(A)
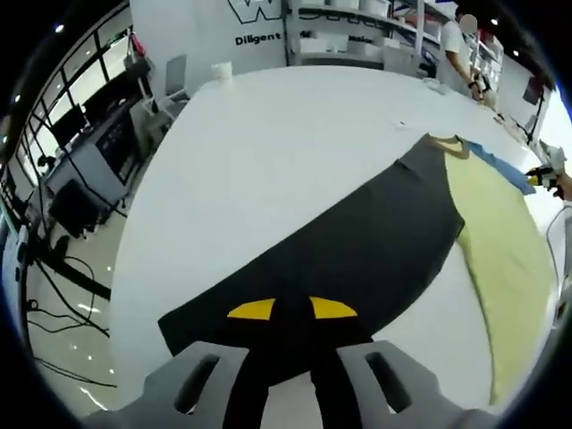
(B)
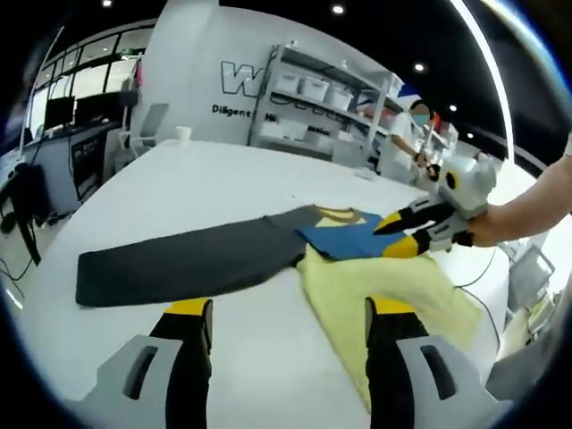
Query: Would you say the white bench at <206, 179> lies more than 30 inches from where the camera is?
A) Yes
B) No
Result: B
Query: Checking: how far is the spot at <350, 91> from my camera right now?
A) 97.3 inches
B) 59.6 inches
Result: A
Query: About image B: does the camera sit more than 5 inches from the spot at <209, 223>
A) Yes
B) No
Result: A
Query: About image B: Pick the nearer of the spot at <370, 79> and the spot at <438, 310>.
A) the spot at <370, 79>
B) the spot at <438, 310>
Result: B
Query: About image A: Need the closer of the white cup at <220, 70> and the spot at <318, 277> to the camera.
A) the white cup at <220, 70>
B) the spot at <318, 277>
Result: B
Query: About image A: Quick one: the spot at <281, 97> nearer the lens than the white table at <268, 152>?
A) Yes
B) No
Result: B
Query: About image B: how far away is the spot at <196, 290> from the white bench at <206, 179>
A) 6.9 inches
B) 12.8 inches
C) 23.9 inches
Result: B
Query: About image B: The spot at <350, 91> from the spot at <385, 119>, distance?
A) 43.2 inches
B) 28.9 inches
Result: B
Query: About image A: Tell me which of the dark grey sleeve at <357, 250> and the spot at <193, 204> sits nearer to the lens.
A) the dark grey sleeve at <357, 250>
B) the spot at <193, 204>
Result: A
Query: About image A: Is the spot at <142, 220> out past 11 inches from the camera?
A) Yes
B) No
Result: B
